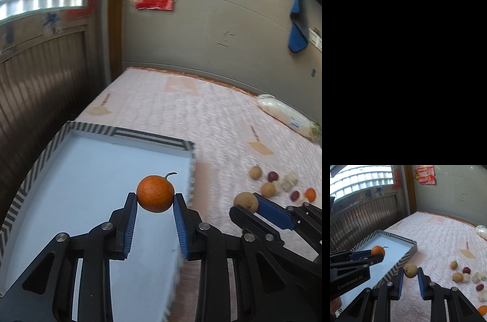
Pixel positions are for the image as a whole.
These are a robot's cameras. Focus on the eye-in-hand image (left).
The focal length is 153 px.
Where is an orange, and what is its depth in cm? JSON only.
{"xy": [155, 193], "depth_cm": 11.2}
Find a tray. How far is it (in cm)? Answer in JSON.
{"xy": [61, 138], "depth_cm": 22.9}
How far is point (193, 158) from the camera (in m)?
0.20
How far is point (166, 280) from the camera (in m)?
0.14
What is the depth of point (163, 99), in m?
0.37
